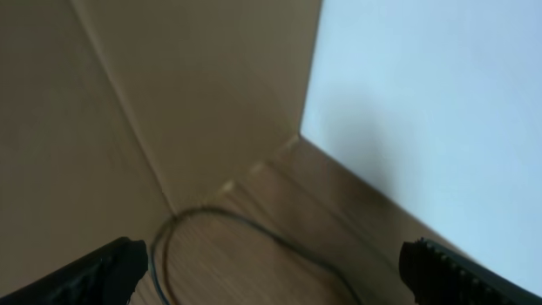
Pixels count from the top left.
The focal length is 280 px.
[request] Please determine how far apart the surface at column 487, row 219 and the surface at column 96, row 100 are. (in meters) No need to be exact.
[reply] About 0.39 meters
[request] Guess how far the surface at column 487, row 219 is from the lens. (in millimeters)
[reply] About 302 millimeters
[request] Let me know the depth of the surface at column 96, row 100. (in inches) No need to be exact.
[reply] About 8 inches
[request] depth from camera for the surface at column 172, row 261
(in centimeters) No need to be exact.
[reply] About 32 centimeters
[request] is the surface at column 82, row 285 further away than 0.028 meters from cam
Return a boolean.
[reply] True
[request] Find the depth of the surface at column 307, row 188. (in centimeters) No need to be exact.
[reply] About 40 centimeters
